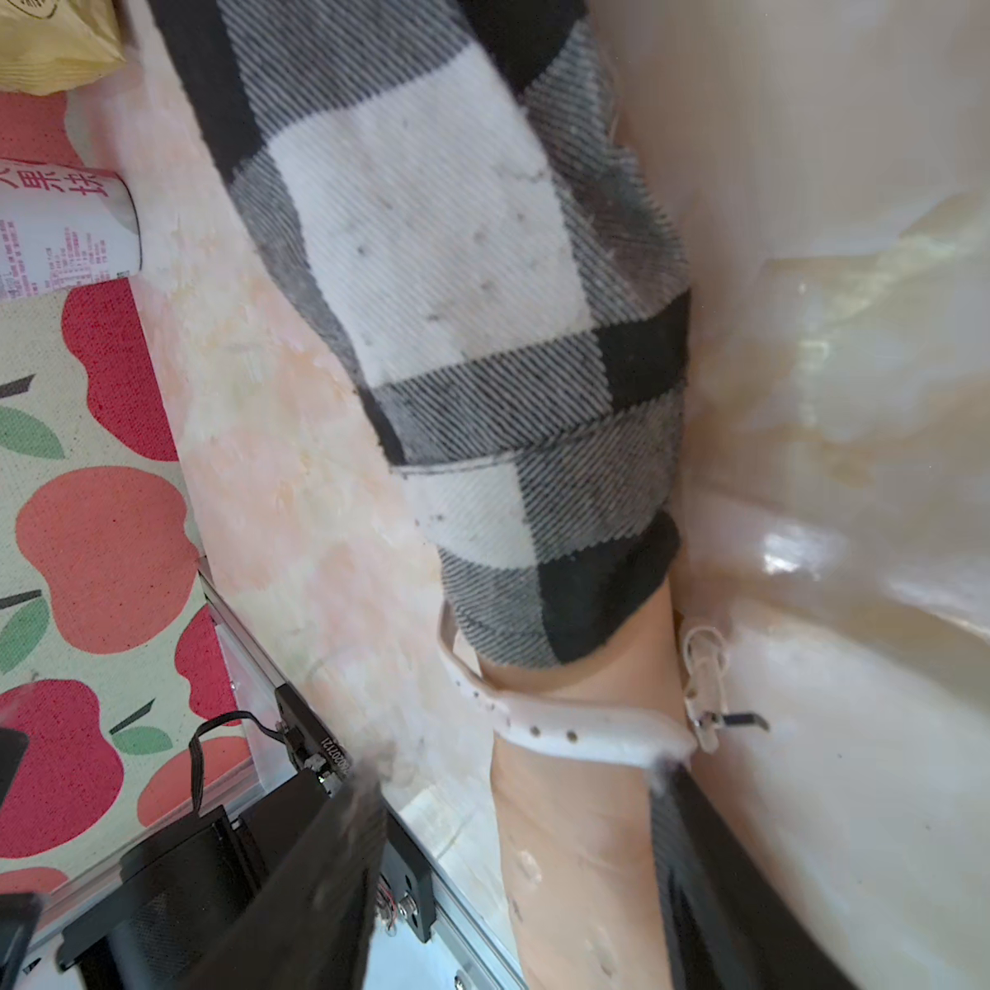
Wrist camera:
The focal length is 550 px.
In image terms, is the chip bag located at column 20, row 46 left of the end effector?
yep
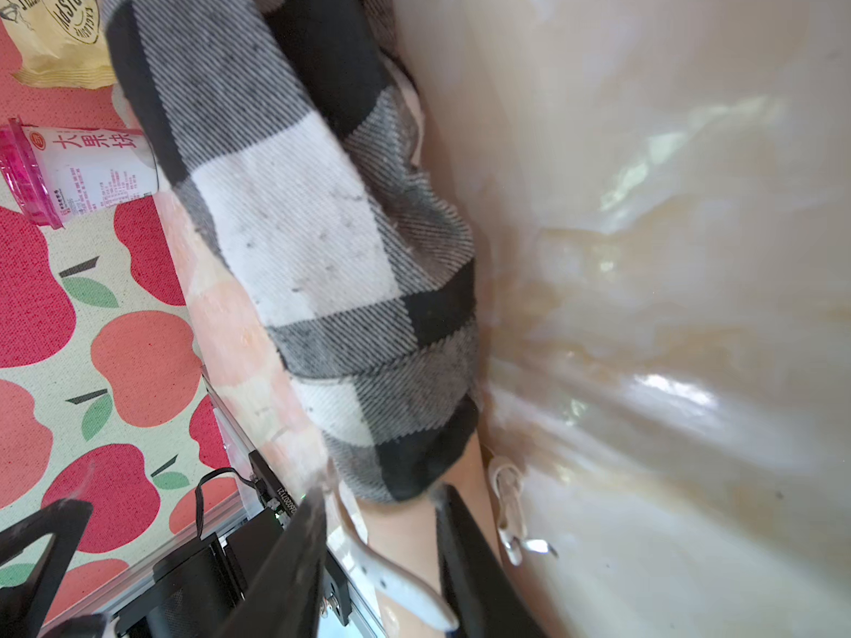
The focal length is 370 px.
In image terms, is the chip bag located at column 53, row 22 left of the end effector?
yep
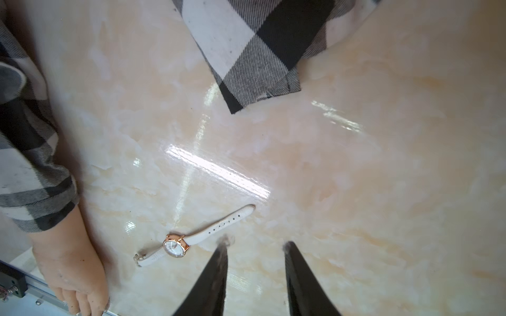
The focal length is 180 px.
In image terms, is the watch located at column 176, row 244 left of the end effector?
yep
